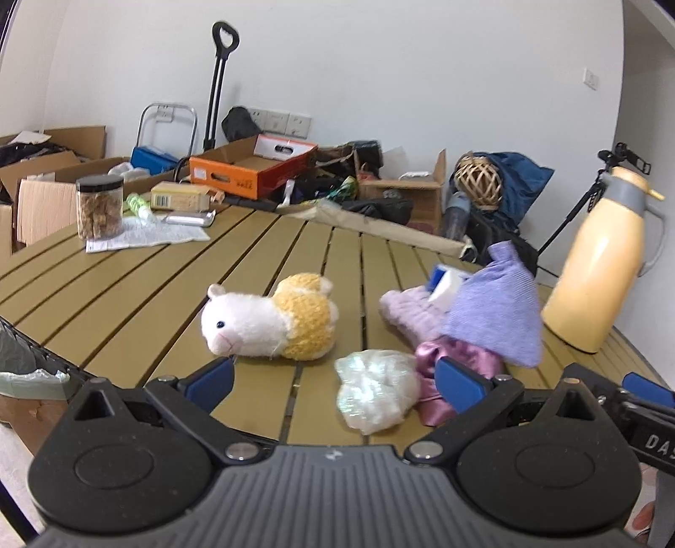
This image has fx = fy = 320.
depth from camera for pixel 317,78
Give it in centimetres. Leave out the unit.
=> 102.1
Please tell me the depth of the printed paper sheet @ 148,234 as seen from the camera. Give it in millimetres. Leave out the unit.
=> 447
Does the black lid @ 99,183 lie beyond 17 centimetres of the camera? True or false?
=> True.
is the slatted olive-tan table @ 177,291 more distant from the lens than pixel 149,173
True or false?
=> False.
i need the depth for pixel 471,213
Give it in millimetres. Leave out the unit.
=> 840
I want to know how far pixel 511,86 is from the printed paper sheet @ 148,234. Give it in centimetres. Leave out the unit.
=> 136.4
